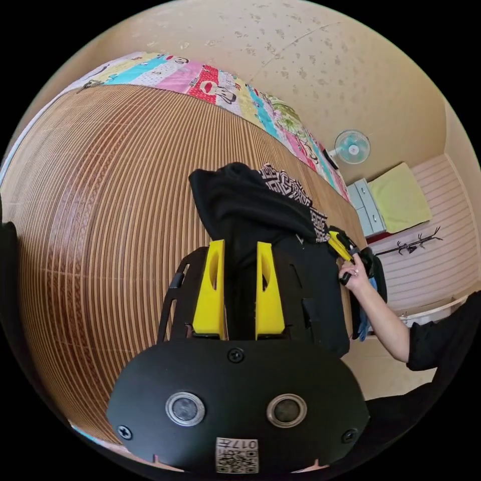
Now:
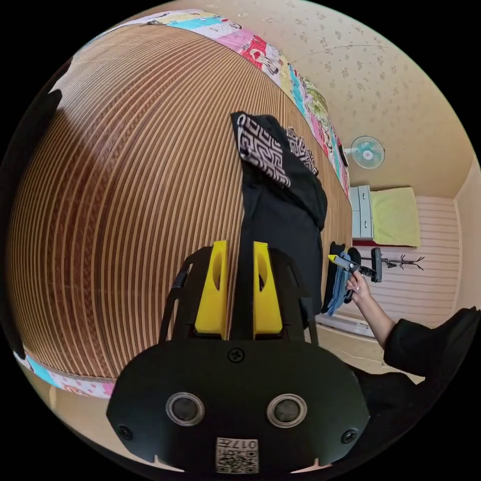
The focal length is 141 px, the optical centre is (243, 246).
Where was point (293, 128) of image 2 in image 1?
[270, 163]
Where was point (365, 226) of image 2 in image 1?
[374, 220]
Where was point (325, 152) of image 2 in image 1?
[312, 166]
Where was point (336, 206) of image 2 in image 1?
[340, 221]
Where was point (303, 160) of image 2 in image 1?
[292, 197]
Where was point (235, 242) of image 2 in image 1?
hidden
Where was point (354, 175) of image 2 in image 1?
[347, 174]
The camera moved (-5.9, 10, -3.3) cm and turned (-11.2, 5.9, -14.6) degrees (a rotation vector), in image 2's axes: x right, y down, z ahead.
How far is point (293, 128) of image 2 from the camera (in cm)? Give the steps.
Match in image 1: (270, 163)
Lens distortion: too large to triangulate
Estimated depth ≈ 35.9 cm
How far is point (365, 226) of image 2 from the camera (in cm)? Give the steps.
Match in image 1: (374, 220)
Lens distortion: too large to triangulate
Estimated depth ≈ 166.0 cm
